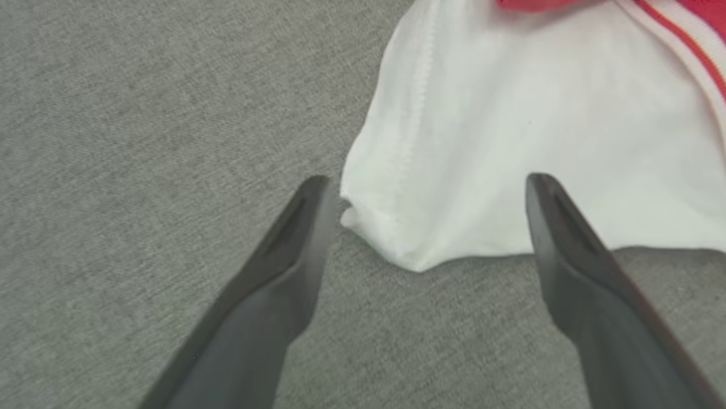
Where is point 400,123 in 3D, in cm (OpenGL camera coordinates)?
(1.1, 2.4, -13.9)

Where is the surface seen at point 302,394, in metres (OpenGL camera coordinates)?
(-0.016, -0.051, -0.139)

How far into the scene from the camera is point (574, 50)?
141mm

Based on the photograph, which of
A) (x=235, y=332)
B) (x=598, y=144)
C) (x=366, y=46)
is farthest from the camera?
(x=366, y=46)

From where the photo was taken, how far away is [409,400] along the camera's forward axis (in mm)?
137

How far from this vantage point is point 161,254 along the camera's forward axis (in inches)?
5.82

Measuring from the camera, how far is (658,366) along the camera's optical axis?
0.204 ft

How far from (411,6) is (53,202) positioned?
0.418 ft

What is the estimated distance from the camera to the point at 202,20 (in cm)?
16.3

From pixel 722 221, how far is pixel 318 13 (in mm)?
140

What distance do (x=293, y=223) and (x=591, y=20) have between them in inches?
4.57

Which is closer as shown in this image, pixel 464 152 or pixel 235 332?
pixel 235 332

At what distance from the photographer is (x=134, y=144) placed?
0.155 m

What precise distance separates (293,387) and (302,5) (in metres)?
0.119

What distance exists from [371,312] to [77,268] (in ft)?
0.282

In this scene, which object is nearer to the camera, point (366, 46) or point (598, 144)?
point (598, 144)

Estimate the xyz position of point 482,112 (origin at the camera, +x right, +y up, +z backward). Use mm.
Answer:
(36, 27, -139)

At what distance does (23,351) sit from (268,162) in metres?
0.086

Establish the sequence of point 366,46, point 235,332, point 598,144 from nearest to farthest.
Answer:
point 235,332, point 598,144, point 366,46

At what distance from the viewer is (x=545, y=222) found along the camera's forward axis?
8.7 cm

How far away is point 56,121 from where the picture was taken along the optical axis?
16.0cm

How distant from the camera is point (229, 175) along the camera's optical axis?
151mm
